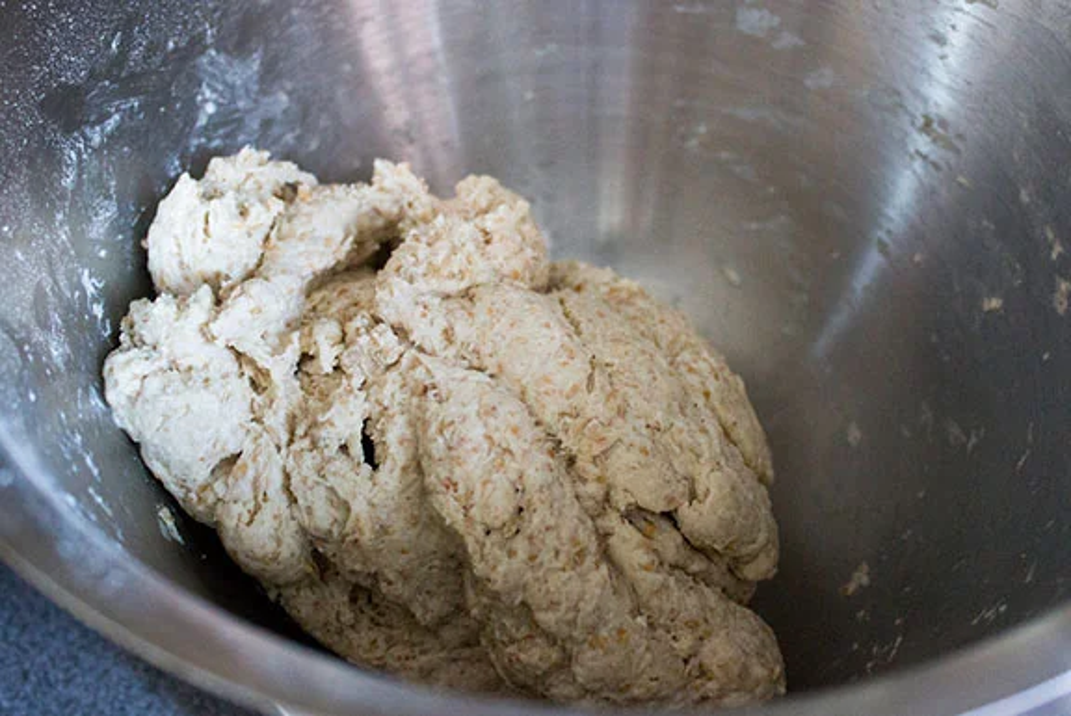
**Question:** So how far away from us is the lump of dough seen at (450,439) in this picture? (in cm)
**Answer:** 31.1 centimeters

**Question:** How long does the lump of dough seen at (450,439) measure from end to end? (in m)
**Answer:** 0.165 meters

